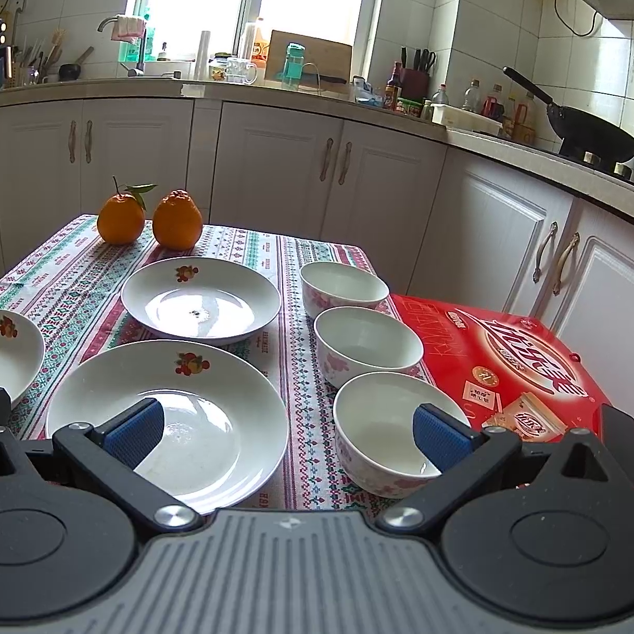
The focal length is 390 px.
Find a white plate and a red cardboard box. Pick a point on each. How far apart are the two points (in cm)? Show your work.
White plate: pixel (214, 301), depth ≈ 47.9 cm
Red cardboard box: pixel (504, 367), depth ≈ 48.0 cm
Difference in the image plane ≈ 40.3 cm
Depth difference = 48.0 - 47.9 = 0.1 cm
Total distance = √(difference in the image plane² + depth difference²) = √(40.3² + 0.1²) = 40.3 cm
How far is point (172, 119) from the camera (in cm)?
105.6
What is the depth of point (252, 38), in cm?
131.1
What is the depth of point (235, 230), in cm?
71.5
